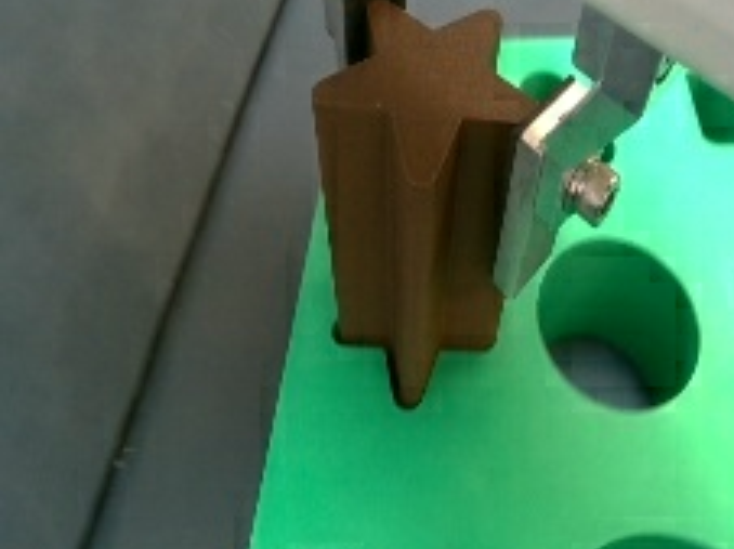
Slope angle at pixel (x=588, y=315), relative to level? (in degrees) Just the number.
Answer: 86
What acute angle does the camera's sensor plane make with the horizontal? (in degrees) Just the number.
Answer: 38
